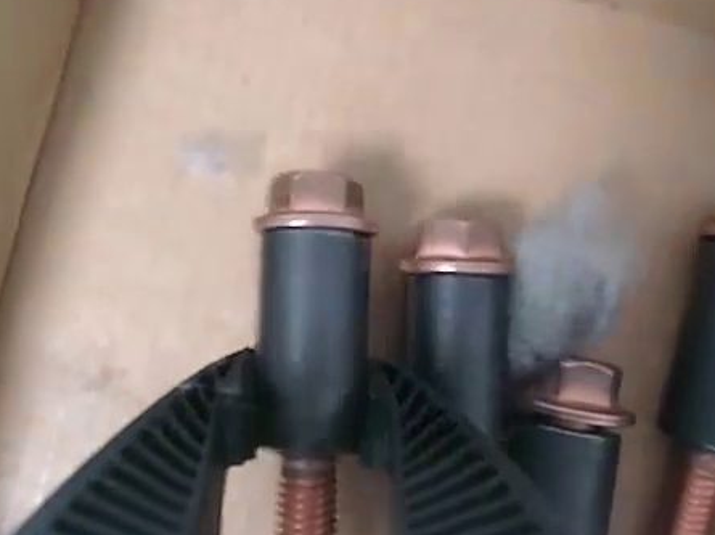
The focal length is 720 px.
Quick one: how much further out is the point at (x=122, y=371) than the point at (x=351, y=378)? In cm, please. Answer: 2.3 cm.
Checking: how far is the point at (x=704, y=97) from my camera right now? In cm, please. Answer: 14.0 cm.
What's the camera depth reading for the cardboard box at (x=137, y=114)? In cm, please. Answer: 14.0 cm.
